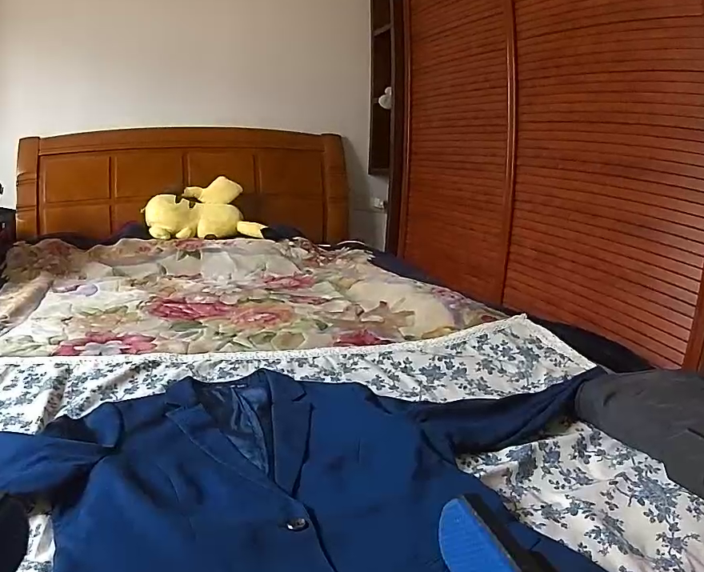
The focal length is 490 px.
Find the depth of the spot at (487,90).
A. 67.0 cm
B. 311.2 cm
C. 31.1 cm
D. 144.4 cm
D
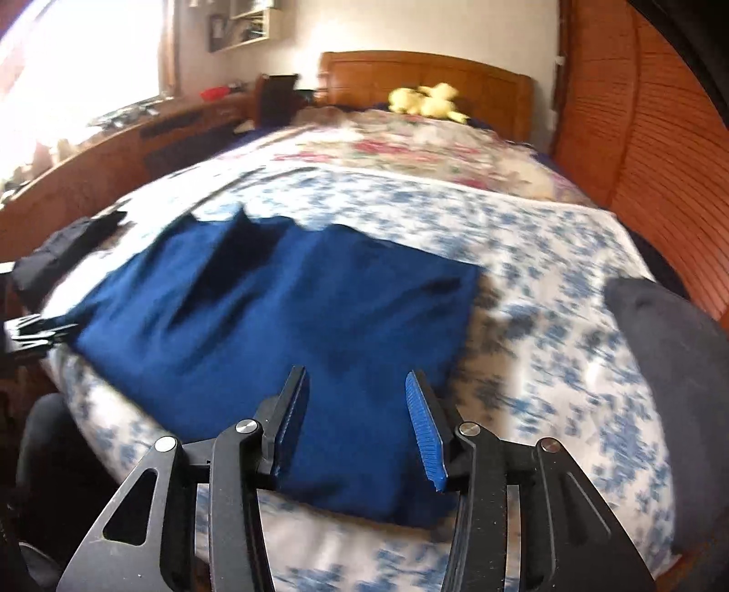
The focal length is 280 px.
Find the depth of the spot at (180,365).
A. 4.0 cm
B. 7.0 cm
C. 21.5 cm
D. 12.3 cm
C
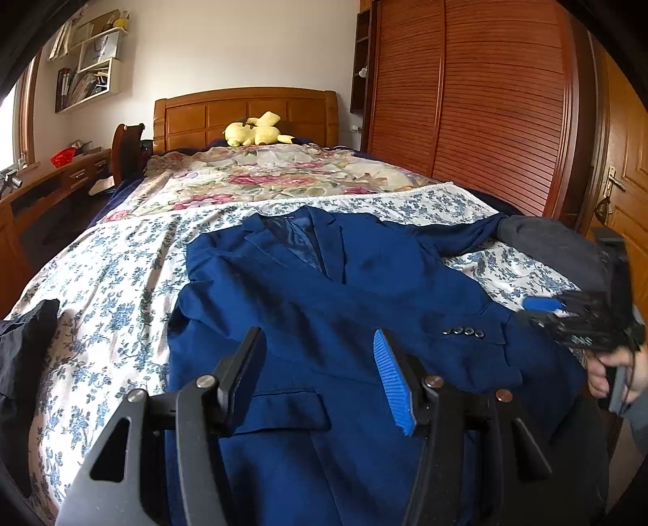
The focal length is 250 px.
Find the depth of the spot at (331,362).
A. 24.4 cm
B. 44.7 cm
A
